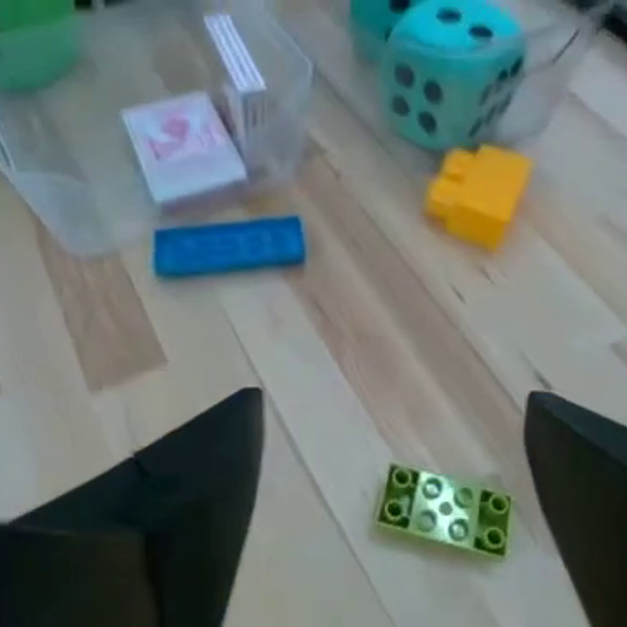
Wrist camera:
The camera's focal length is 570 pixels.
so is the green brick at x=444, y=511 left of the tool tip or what no
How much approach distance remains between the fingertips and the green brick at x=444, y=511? 13 cm
